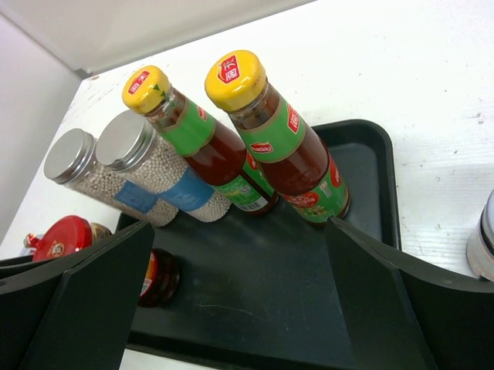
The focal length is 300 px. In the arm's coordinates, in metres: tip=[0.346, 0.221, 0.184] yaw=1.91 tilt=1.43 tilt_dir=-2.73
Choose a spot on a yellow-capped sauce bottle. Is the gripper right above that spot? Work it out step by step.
Yellow-capped sauce bottle: pixel (296, 162)
Going straight down, the gripper lands at: (328, 291)
Offset right in the picture ≈ 0.020 m (as if seen from straight overhead; perspective puts the point's pixel left of the landing spot)
Offset up in the picture ≈ 0.059 m
Picture right, in the arm's axes = (cos(yaw), sin(yaw)) = (cos(1.91), sin(1.91)) = (-0.333, 0.943)
Picture up, in the arm's axes = (-sin(yaw), cos(yaw)) = (-0.943, -0.333)
Move = offset right · picture right + offset up · picture up = 0.020 · (-0.333, 0.943) + 0.059 · (-0.943, -0.333) = (-0.062, -0.001) m
Goal = tip + move = (0.346, 0.221) + (-0.062, -0.001) = (0.284, 0.220) m
Length of the move = √((-0.062)² + (-0.001)²) = 0.062 m
Lined up (within 0.02 m)? 0.062 ≥ 0.02, so no
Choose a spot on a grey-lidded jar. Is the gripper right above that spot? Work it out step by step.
Grey-lidded jar: pixel (131, 148)
Going straight down, the gripper lands at: (328, 291)
Offset right in the picture ≈ -0.106 m
Offset up in the picture ≈ 0.095 m
Picture right, in the arm's axes = (cos(yaw), sin(yaw)) = (cos(1.91), sin(1.91)) = (-0.333, 0.943)
Picture up, in the arm's axes = (-sin(yaw), cos(yaw)) = (-0.943, -0.333)
Move = offset right · picture right + offset up · picture up = -0.106 · (-0.333, 0.943) + 0.095 · (-0.943, -0.333) = (-0.054, -0.132) m
Goal = tip + move = (0.346, 0.221) + (-0.054, -0.132) = (0.292, 0.089) m
Length of the move = √((-0.054)² + (-0.132)²) = 0.143 m
Lined up (within 0.02 m)? 0.143 ≥ 0.02, so no
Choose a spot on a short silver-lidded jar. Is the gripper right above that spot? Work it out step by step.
Short silver-lidded jar: pixel (481, 242)
Going straight down, the gripper lands at: (328, 291)
Offset right in the picture ≈ 0.111 m
Offset up in the picture ≈ 0.003 m
Picture right, in the arm's axes = (cos(yaw), sin(yaw)) = (cos(1.91), sin(1.91)) = (-0.333, 0.943)
Picture up, in the arm's axes = (-sin(yaw), cos(yaw)) = (-0.943, -0.333)
Move = offset right · picture right + offset up · picture up = 0.111 · (-0.333, 0.943) + 0.003 · (-0.943, -0.333) = (-0.040, 0.104) m
Goal = tip + move = (0.346, 0.221) + (-0.040, 0.104) = (0.306, 0.325) m
Length of the move = √((-0.040)² + 0.104²) = 0.111 m
Lined up (within 0.02 m)? 0.111 ≥ 0.02, so no
